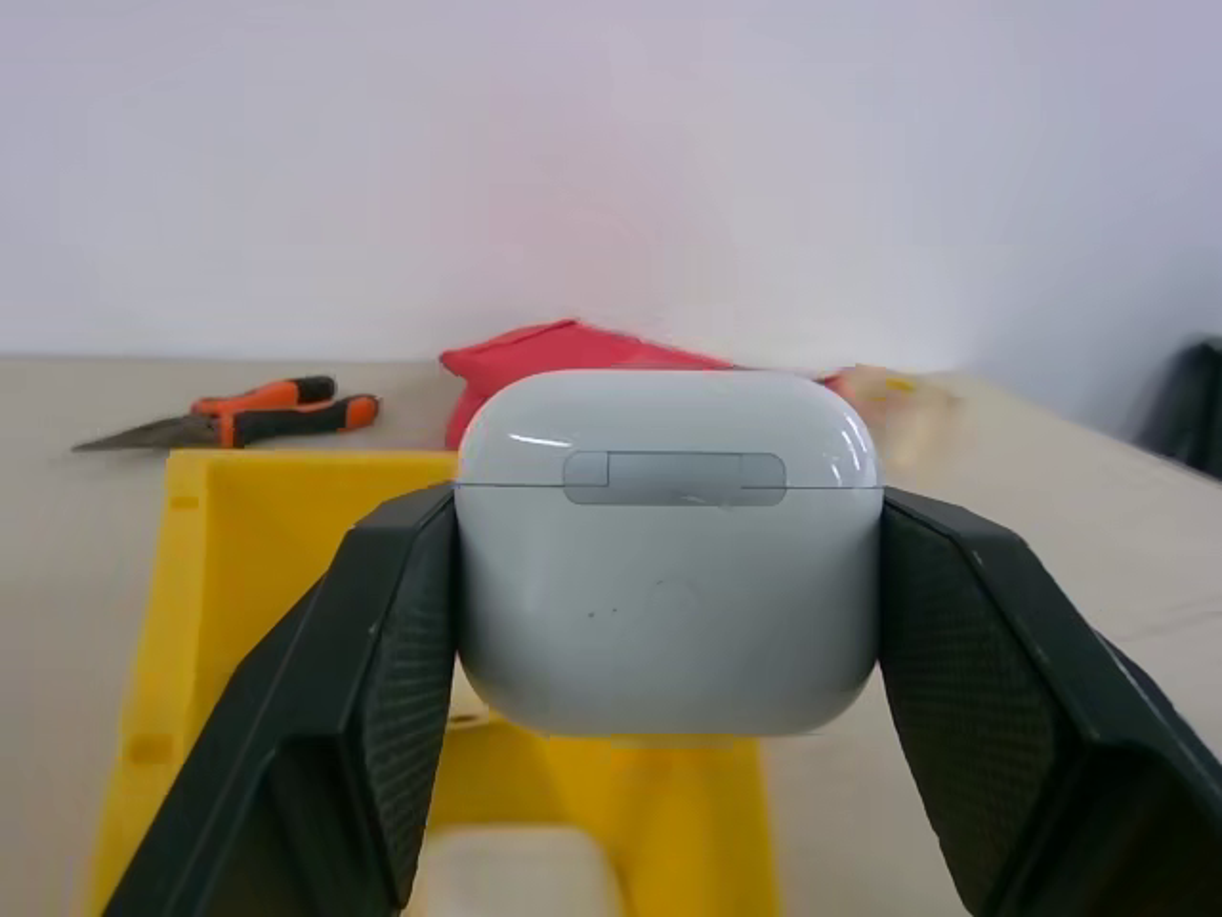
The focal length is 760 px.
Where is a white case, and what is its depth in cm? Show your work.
Position in the image: (669, 553)
Endpoints: (463, 553), (877, 553)
Span in the image = 877 - 463 = 414 px
Actual span ≈ 4.9 cm
Distance = focal length · actual span / span in the image = 760 · 4.9 / 414 = 9.0 cm
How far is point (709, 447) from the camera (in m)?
0.086
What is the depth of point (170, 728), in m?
0.147
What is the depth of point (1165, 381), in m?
0.974
